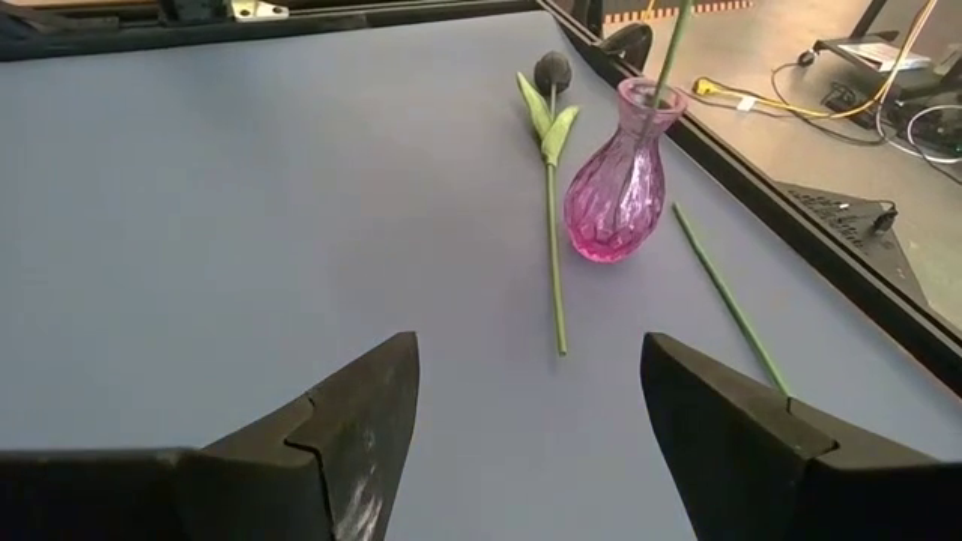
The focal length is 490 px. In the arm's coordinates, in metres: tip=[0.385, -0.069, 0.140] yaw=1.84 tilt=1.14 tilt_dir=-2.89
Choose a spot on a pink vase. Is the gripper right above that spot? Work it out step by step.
Pink vase: at (617, 190)
Spot straight below the gripper: below the image
Error right in the image ≈ 0.068 m
Error up in the image ≈ 0.171 m
Image right, in the arm's axes = (cos(yaw), sin(yaw)) = (cos(1.84), sin(1.84)) = (-0.266, 0.964)
Image up, in the arm's axes = (-sin(yaw), cos(yaw)) = (-0.964, -0.266)
Move = error right * image right + error up * image up = 0.068 * (-0.266, 0.964) + 0.171 * (-0.964, -0.266) = (-0.183, 0.020) m
Goal = tip + move = (0.385, -0.069) + (-0.183, 0.020) = (0.202, -0.049) m
Length of the move = sqrt((-0.183)^2 + 0.020^2) = 0.184 m
Lined up (within 0.02 m)? 0.184 >= 0.02, so no
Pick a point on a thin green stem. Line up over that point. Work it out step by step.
Thin green stem: at (749, 335)
Spot straight below the gripper: below the image
Error right in the image ≈ 0.156 m
Error up in the image ≈ 0.118 m
Image right, in the arm's axes = (cos(yaw), sin(yaw)) = (cos(1.84), sin(1.84)) = (-0.266, 0.964)
Image up, in the arm's axes = (-sin(yaw), cos(yaw)) = (-0.964, -0.266)
Move = error right * image right + error up * image up = 0.156 * (-0.266, 0.964) + 0.118 * (-0.964, -0.266) = (-0.155, 0.119) m
Goal = tip + move = (0.385, -0.069) + (-0.155, 0.119) = (0.230, 0.050) m
Length of the move = sqrt((-0.155)^2 + 0.119^2) = 0.195 m
Already lined up (within 0.02 m)? 0.195 >= 0.02, so no
